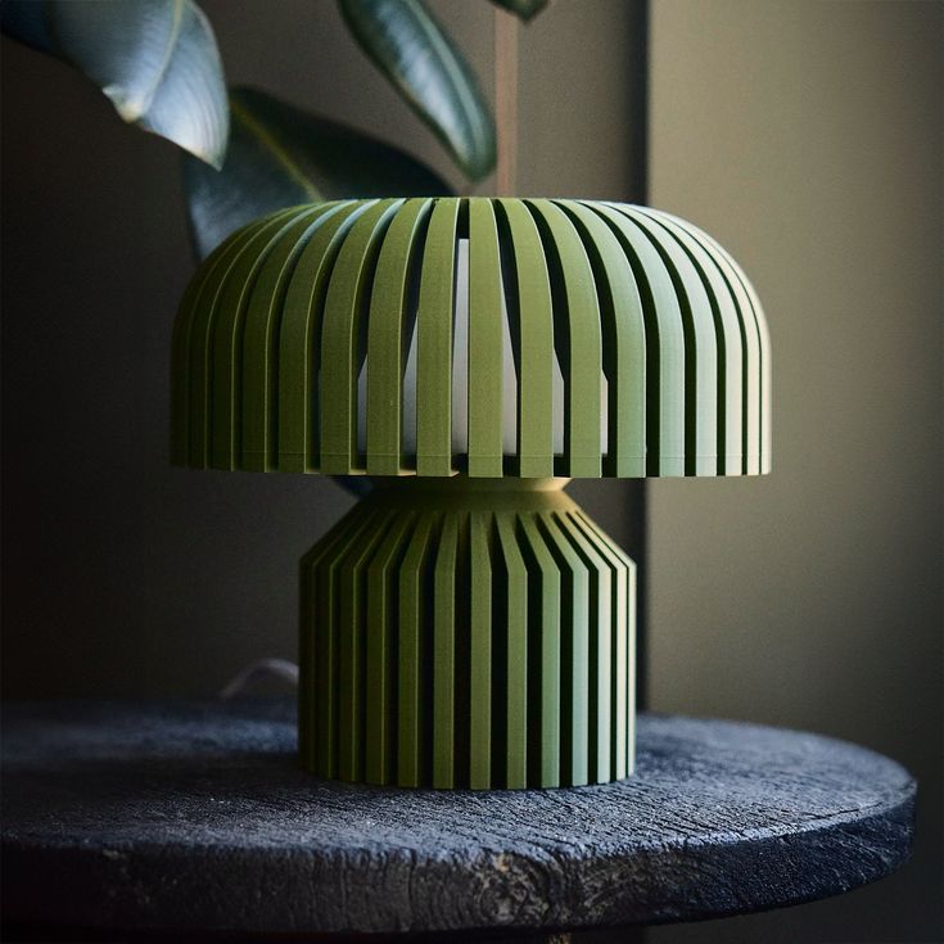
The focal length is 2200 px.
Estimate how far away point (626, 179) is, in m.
1.230
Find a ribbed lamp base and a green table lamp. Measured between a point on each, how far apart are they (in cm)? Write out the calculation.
Ribbed lamp base: at (466, 640), depth: about 89.9 cm
Green table lamp: at (470, 459), depth: about 83.6 cm
Gap across the image: about 7.4 cm
Depth gap = 89.9 - 83.6 = 6.3 cm
Distance = sqrt(gap across the image^2 + depth gap^2) = sqrt(7.4^2 + 6.3^2) = 9.7 cm
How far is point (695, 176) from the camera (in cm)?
122.3
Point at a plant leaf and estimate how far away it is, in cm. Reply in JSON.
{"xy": [292, 168], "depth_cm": 115.4}
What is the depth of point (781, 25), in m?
1.218
